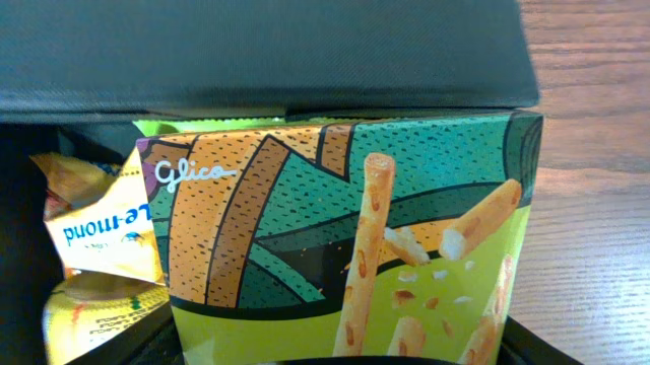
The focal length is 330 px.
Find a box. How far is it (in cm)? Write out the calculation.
Position in the image: (295, 224)
Edges: (159, 252), (524, 235)
Size in the image = √((524 - 159)² + (252 - 235)²) = 365 px
True size ≈ 7.1 cm
Depth = focal length · true size / size in the image = 330 · 7.1 / 365 = 6.4 cm
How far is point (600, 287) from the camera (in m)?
0.207
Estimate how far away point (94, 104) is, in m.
0.089
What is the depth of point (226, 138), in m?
0.060
